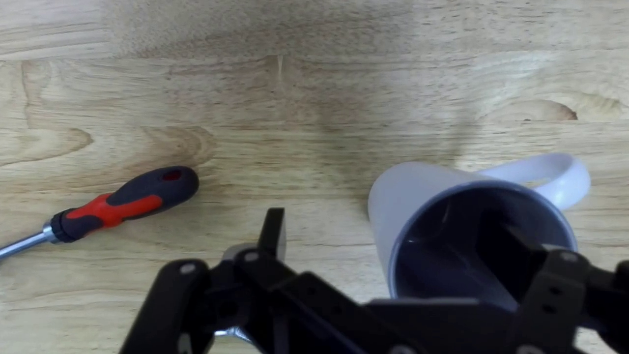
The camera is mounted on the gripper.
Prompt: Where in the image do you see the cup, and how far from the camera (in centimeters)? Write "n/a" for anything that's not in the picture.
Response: (443, 241), 27.3 cm

